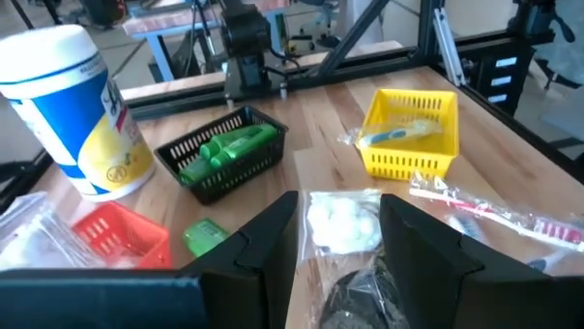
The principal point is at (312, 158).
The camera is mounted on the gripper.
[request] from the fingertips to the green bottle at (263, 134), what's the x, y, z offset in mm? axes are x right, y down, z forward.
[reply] [-75, -50, 312]
